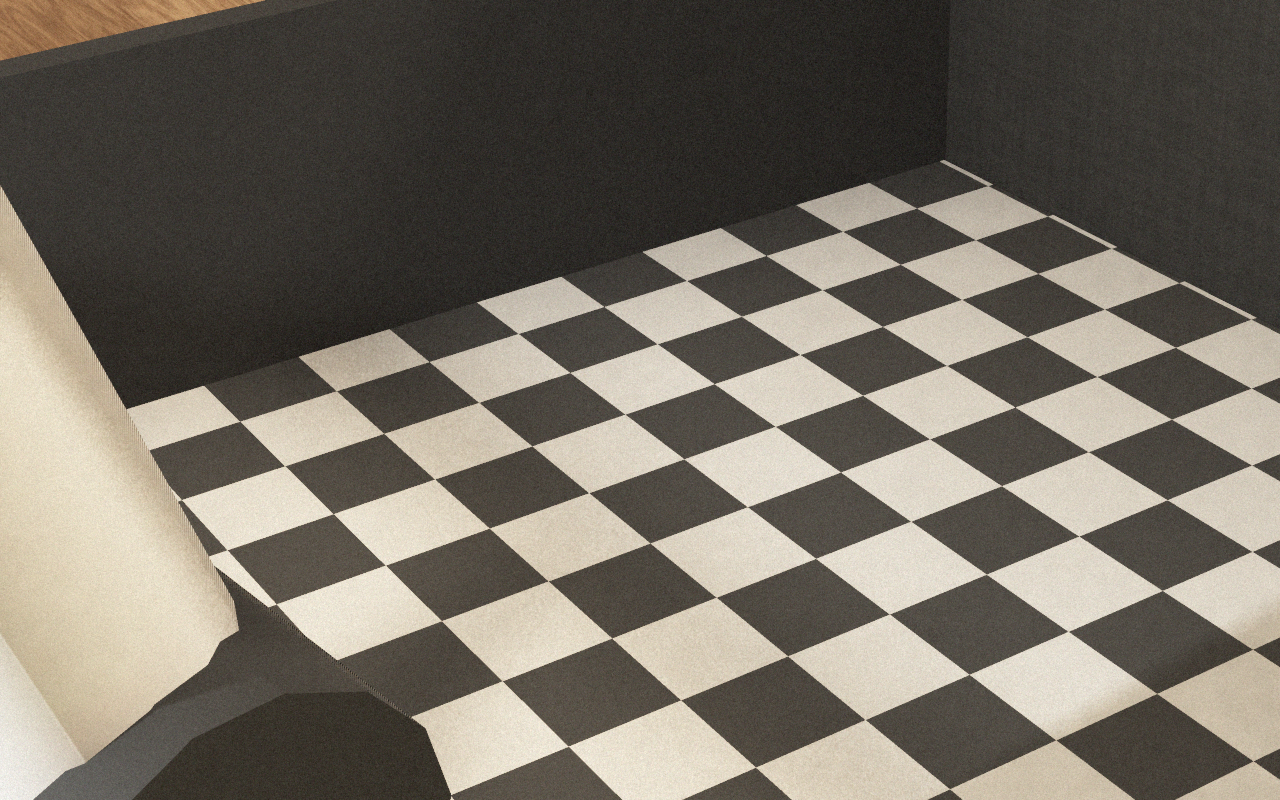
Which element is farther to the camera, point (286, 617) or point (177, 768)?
point (286, 617)

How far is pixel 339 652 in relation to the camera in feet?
2.95

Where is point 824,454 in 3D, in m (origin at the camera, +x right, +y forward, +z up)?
(0.080, 1.018, -0.024)

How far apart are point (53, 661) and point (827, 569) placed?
1.693ft

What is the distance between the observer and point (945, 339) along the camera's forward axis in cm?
110.7

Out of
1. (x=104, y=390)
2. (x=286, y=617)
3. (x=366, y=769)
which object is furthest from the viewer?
(x=286, y=617)

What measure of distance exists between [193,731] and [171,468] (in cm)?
57.0

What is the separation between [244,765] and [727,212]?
773mm

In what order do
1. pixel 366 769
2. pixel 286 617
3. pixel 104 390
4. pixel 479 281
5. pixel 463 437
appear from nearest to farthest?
pixel 104 390, pixel 366 769, pixel 286 617, pixel 463 437, pixel 479 281

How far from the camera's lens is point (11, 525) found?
17.34 inches

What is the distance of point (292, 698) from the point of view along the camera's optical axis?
482 mm

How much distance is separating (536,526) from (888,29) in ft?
1.30

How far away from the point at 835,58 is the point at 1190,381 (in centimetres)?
27.4

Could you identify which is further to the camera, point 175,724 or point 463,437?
point 463,437

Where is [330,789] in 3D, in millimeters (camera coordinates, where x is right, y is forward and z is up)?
(-66, 498, -83)

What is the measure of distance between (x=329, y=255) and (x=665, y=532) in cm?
24.0

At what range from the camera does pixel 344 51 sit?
3.484ft

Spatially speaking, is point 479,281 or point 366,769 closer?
point 366,769

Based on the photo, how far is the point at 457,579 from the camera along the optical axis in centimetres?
94.2

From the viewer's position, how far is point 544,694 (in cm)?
87.2

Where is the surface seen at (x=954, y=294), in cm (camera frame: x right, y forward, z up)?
(15.4, 114.8, 5.2)

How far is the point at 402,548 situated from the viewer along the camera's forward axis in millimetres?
964

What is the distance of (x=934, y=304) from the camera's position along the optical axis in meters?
1.14
